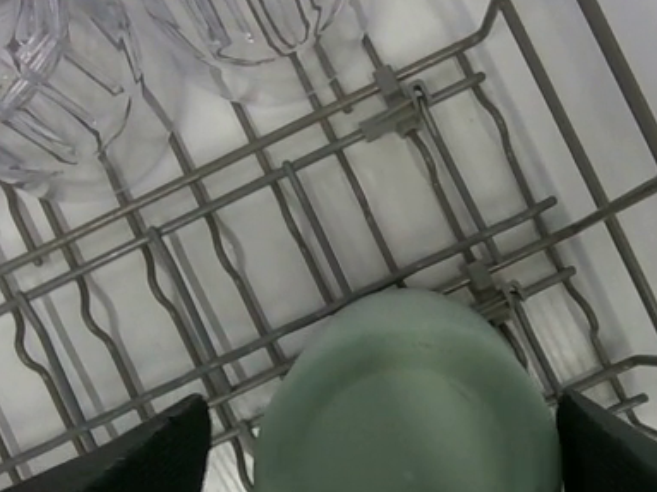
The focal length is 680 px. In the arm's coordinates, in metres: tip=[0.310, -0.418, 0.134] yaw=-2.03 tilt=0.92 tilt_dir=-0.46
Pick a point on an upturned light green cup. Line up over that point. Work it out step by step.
Upturned light green cup: pixel (409, 455)
Spot straight below the gripper: (376, 407)
Offset right in the image: about 0.007 m
Offset up in the image: about -0.007 m
Image right, in the arm's axes = (cos(yaw), sin(yaw)) = (cos(-2.03), sin(-2.03)) = (-0.443, -0.896)
Image up, in the arm's axes = (-sin(yaw), cos(yaw)) = (0.896, -0.443)
Move = offset right * image right + offset up * image up = 0.007 * (-0.443, -0.896) + (-0.007) * (0.896, -0.443) = (-0.009, -0.003) m
Goal = tip + move = (0.310, -0.418) + (-0.009, -0.003) = (0.301, -0.421) m
Distance to move = sqrt((-0.009)^2 + (-0.003)^2) = 0.009 m
Lined up before moving (within 0.02 m)? 0.009 < 0.02, so yes
